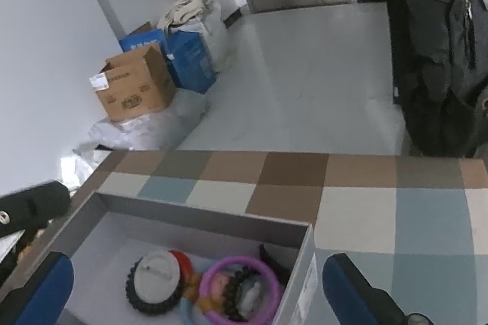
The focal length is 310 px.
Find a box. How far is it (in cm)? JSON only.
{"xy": [133, 85], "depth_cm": 111.3}
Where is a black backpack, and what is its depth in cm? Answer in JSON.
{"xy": [450, 33], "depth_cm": 24.2}
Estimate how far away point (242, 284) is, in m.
0.189
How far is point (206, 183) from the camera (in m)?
0.309
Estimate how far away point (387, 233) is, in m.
0.191
